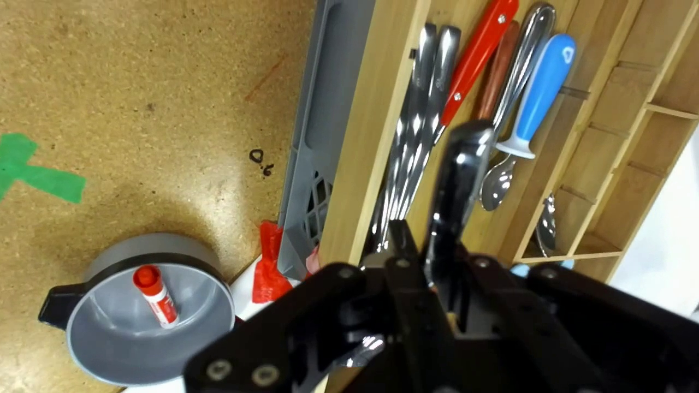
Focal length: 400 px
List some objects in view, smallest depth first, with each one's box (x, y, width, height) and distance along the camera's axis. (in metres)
1. brown handled utensil: [475, 21, 45, 99]; 0.244 m
2. blue handled spoon: [481, 34, 95, 177]; 0.256 m
3. green tape: [0, 134, 86, 70]; 0.280 m
4. red and white marker: [133, 265, 46, 64]; 0.284 m
5. wooden cutlery tray: [320, 0, 379, 281]; 0.285 m
6. silver spoon: [481, 154, 38, 57]; 0.294 m
7. gray plastic crate: [278, 0, 97, 279]; 0.304 m
8. gray pot: [39, 233, 196, 153]; 0.355 m
9. red plastic wrapper: [252, 221, 40, 82]; 0.401 m

